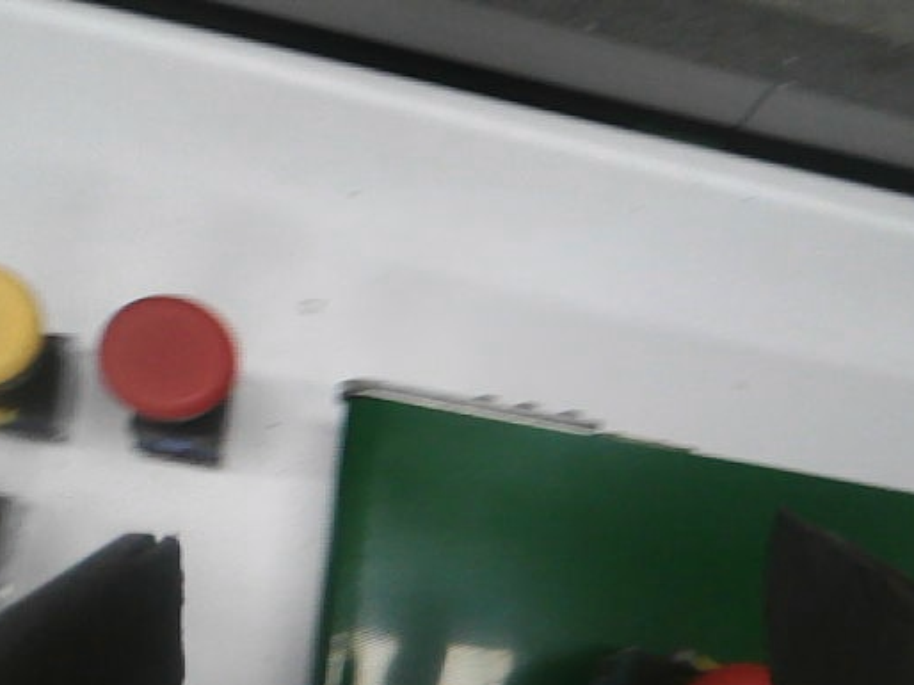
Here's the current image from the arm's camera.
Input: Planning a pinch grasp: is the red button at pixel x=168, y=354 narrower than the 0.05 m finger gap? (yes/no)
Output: Yes
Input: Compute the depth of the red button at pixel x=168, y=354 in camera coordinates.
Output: 25.0 cm
